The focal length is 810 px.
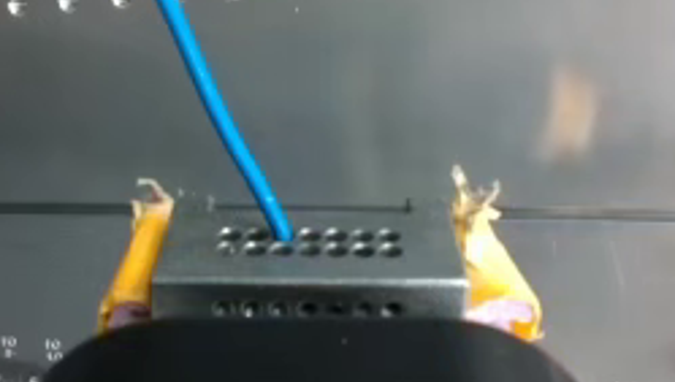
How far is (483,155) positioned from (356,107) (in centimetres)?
4.0

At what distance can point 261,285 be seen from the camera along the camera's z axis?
106 mm

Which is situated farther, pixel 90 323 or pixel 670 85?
pixel 90 323

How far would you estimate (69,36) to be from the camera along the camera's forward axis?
0.269 m

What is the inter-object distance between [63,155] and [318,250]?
193mm

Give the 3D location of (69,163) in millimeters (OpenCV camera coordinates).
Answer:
(-93, -9, 280)

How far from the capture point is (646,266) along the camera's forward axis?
0.750 feet

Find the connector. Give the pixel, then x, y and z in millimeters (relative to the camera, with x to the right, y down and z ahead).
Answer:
(310, 258), at (-4, 9, 110)

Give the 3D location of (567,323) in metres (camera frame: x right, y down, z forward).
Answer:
(0.067, 0.039, 0.239)

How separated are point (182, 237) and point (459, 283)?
0.039 m

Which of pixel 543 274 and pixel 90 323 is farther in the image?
pixel 90 323

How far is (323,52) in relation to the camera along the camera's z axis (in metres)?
0.242

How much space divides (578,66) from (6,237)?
206 millimetres

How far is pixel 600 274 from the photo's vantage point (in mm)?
233

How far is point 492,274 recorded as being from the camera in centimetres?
12.1

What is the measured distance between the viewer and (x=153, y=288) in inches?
4.25

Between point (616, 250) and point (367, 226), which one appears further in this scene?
point (616, 250)

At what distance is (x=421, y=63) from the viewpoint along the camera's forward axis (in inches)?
9.20
